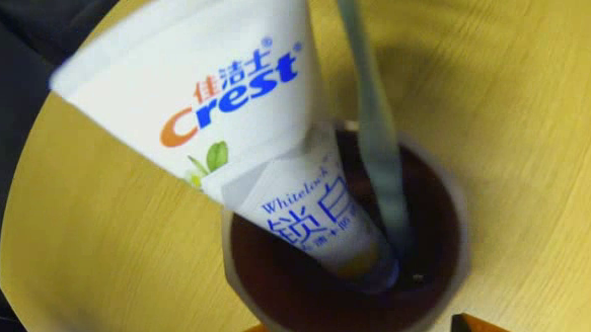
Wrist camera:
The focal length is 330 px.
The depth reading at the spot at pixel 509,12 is 7.5 in.
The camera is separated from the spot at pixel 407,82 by 8.0 in.
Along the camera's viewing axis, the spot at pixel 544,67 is 6.8 in out.
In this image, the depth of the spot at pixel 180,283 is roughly 8.4 in.
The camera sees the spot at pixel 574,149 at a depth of 6.0 in.
